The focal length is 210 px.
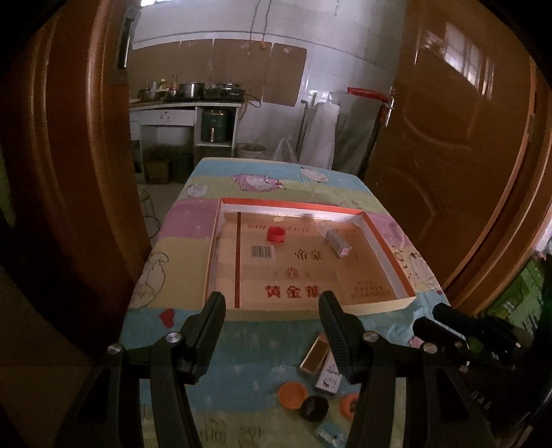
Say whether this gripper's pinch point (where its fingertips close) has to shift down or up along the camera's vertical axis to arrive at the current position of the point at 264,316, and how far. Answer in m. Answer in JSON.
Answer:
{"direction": "down", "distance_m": 0.052}

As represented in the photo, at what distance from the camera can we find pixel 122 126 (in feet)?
0.55

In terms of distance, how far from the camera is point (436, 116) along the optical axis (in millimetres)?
542

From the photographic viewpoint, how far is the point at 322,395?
0.18 meters

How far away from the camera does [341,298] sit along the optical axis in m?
0.28

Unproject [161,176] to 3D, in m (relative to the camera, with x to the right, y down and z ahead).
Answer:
(-1.002, -0.580, 1.657)

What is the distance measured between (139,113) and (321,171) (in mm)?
1588

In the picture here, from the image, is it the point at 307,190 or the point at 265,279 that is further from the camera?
the point at 307,190

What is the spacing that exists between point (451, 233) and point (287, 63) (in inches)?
78.02

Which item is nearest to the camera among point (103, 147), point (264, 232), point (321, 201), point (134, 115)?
point (103, 147)

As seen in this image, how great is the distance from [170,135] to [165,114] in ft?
1.22

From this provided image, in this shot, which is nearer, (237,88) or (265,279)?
(265,279)

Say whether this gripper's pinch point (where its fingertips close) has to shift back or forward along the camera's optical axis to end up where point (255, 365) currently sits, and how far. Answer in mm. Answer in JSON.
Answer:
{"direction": "forward", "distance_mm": 69}

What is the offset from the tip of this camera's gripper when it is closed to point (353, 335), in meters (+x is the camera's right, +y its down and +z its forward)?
(0.034, 0.005, -0.052)

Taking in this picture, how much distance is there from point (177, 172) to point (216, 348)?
1886mm

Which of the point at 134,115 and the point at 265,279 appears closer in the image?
the point at 265,279

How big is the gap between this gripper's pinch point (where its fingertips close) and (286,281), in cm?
16.4

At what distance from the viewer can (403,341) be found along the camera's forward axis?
0.24 m

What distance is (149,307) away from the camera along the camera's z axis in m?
0.22

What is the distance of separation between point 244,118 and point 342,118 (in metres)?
0.93

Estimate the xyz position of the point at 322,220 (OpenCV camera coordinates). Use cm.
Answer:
(9.9, -4.2, 42.5)

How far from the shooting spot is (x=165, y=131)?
1.60 meters

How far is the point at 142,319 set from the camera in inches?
8.13

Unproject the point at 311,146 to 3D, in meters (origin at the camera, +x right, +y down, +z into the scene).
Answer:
(0.277, -0.694, 1.426)

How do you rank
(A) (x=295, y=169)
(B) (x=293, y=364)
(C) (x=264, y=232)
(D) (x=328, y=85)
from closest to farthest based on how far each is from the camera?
(B) (x=293, y=364), (C) (x=264, y=232), (A) (x=295, y=169), (D) (x=328, y=85)

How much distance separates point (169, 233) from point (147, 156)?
5.761 ft

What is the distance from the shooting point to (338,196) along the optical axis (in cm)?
54.2
